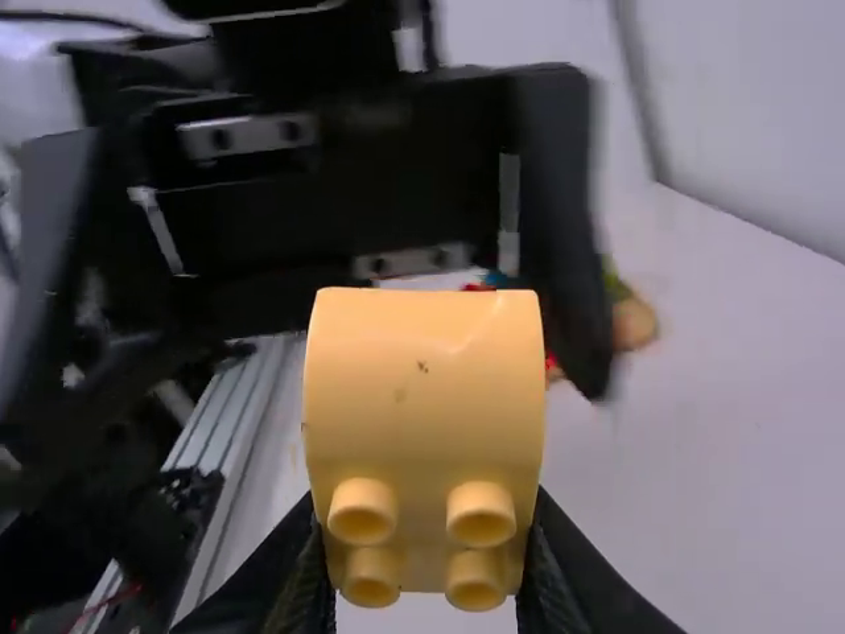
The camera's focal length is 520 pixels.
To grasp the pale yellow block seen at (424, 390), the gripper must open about 0.032m.
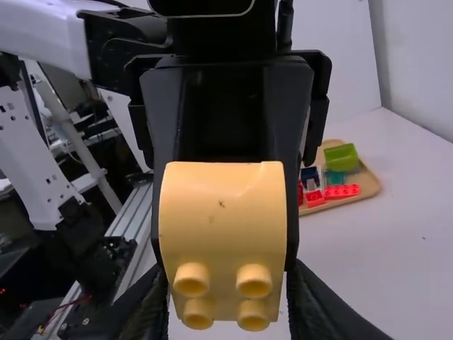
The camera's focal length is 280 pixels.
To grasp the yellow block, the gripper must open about 0.031m.
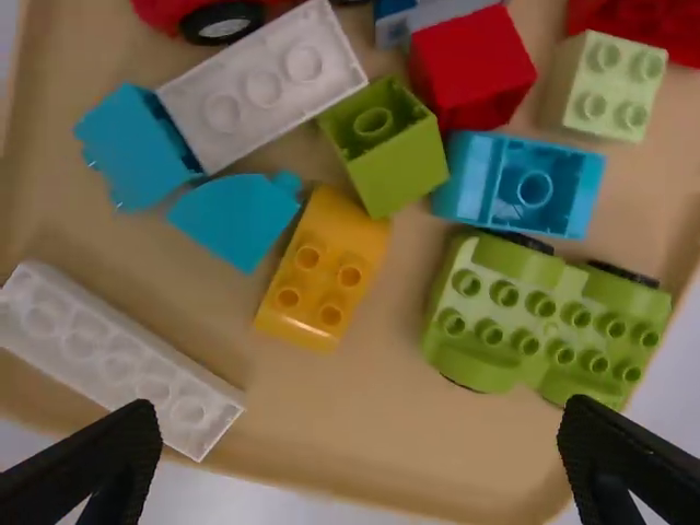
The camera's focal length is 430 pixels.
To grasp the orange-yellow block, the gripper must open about 0.032m.
